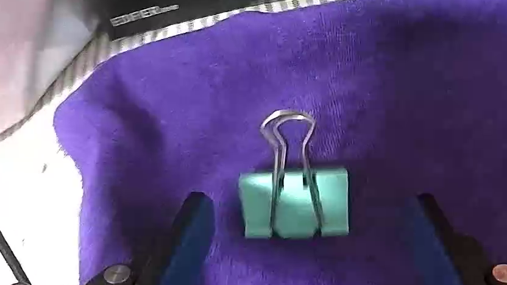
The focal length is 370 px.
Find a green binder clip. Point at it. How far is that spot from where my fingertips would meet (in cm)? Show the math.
Where the fingertips would meet: pixel (309, 199), depth ≈ 13.1 cm
Green binder clip: pixel (291, 204), depth ≈ 13.8 cm
Forward = object depth - fingertip depth = 13.8 - 13.1 = 0.7 cm
Right of the fingertips ≈ -0.7 cm
Down from the fingertips ≈ 0.4 cm
Total distance = √(forward² + right² + down²) = √(0.7² + (-0.7)² + 0.4²) = 1.1 cm
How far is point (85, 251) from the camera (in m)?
0.113
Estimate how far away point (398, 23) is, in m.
0.170
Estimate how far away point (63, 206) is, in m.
0.157
